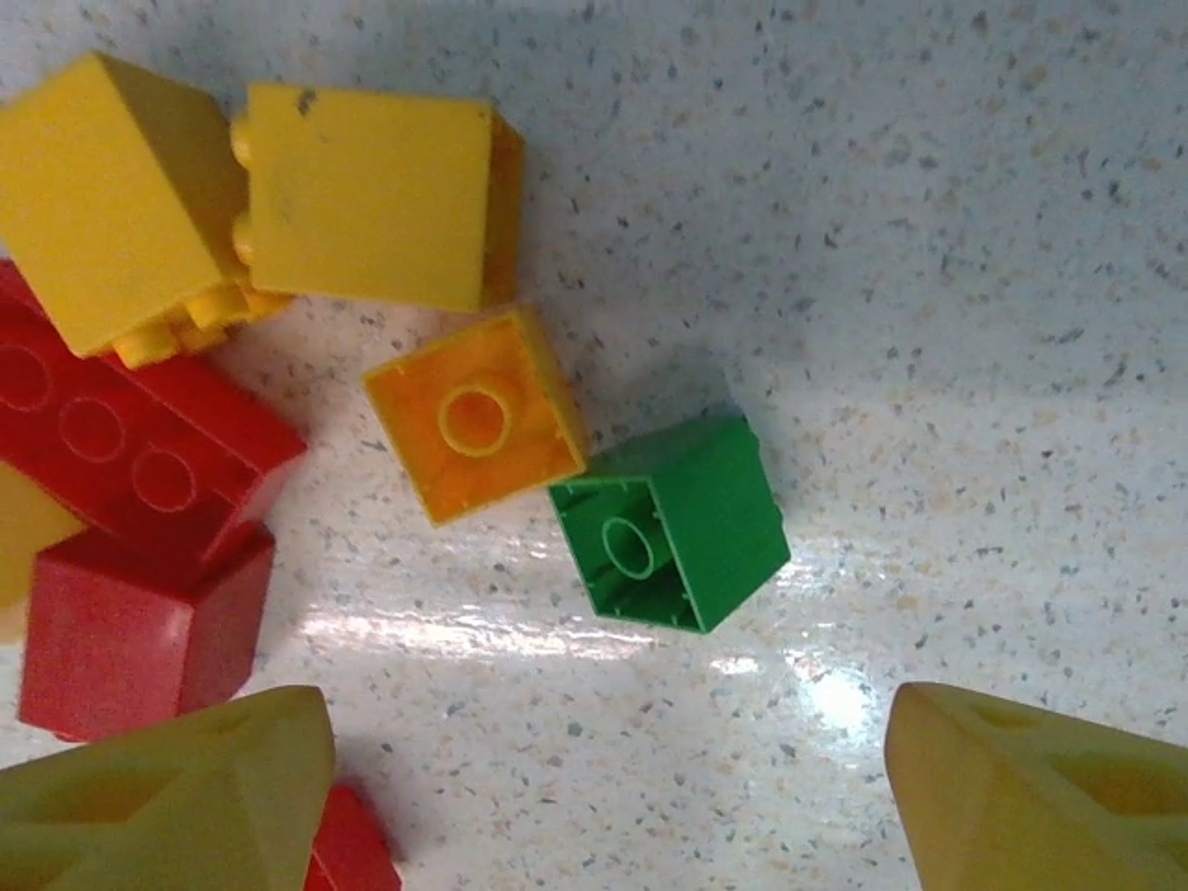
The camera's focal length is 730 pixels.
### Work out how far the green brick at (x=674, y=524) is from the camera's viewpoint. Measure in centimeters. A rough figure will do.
12 centimeters

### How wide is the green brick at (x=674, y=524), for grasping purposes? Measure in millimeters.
41 millimeters

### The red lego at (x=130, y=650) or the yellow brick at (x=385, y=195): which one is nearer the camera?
the yellow brick

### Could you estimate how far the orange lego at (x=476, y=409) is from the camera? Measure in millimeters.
136 millimeters

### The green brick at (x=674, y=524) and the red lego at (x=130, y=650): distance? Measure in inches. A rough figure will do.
4 inches

